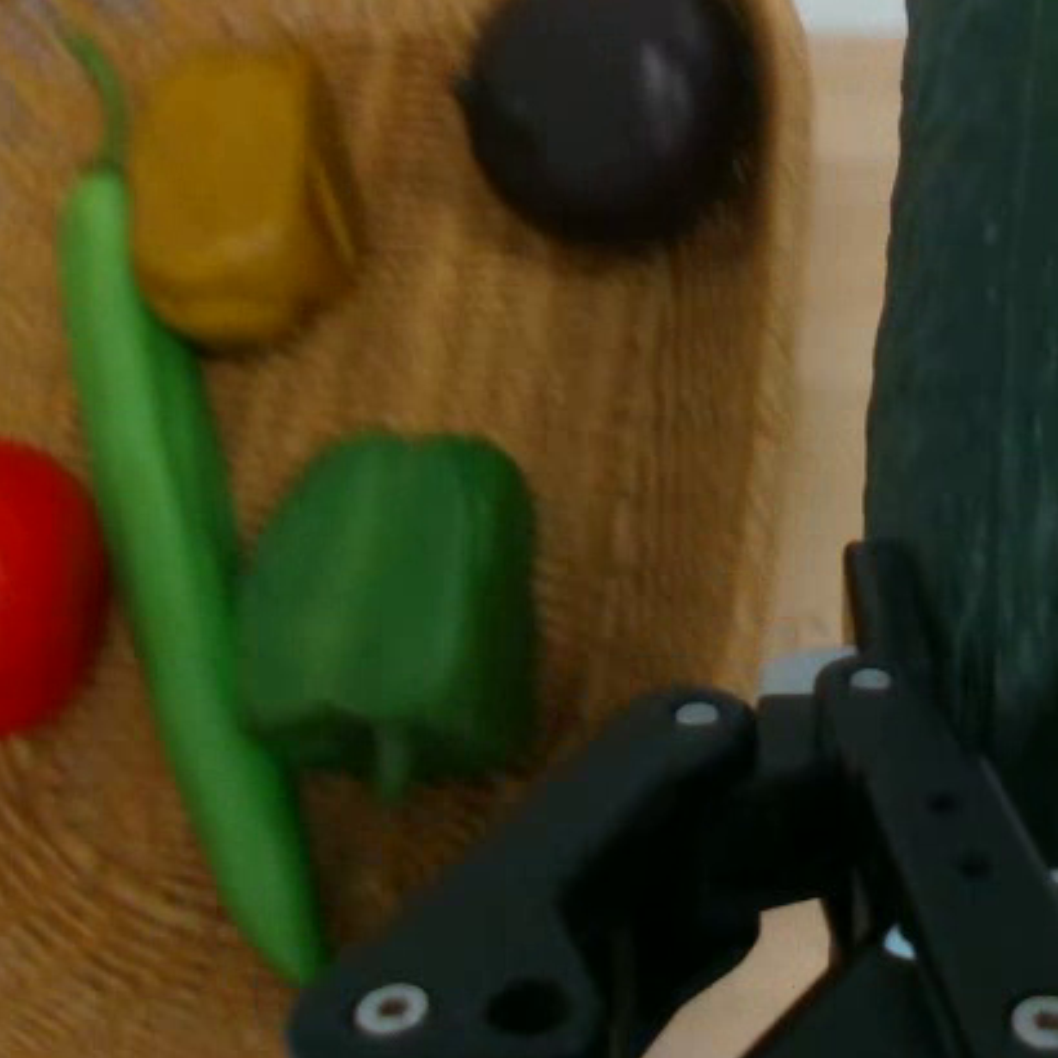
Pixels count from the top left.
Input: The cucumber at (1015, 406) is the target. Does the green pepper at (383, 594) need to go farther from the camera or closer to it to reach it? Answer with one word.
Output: Closer.
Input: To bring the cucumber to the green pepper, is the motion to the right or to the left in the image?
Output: Left.
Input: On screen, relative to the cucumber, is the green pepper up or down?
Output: Down.
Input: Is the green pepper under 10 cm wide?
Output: Yes.
